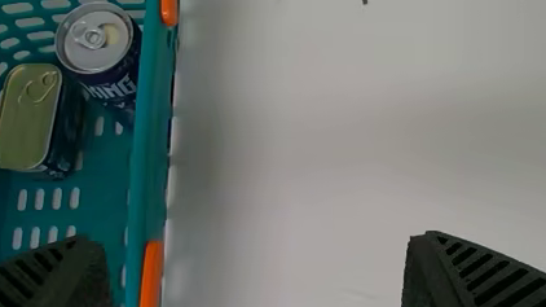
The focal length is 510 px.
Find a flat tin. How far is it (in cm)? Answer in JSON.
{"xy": [26, 119], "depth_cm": 44.5}
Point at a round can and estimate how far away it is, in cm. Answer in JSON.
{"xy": [97, 38], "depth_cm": 33.6}
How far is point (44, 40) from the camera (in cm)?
47.3
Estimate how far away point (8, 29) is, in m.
0.455
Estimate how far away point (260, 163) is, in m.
0.318
